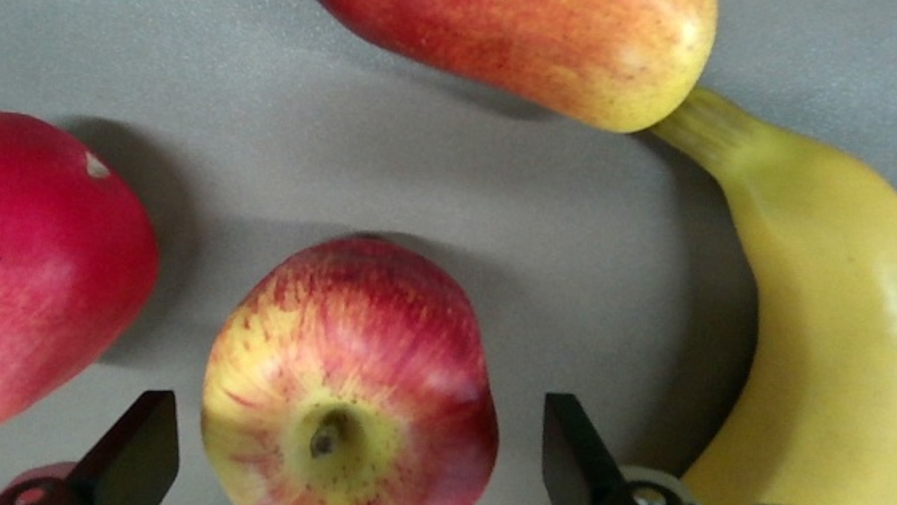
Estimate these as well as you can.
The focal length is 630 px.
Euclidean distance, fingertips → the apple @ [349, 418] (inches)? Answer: 1.1
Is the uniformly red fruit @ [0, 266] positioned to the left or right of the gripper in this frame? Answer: left
